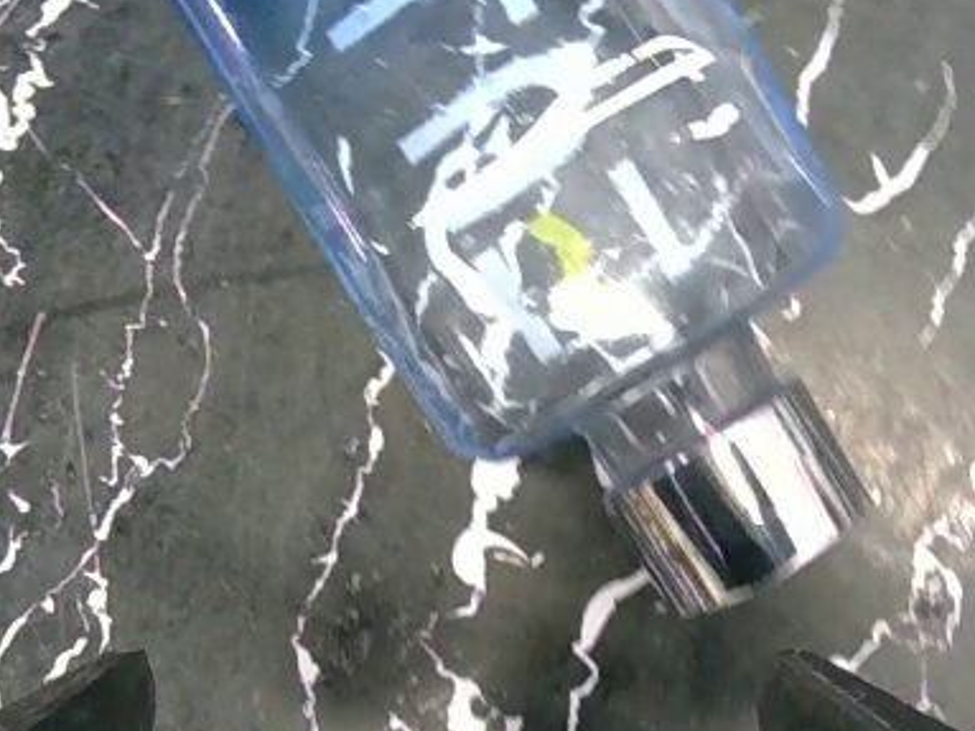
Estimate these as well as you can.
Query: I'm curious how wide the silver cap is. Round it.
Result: Around 2 cm, I'd say.
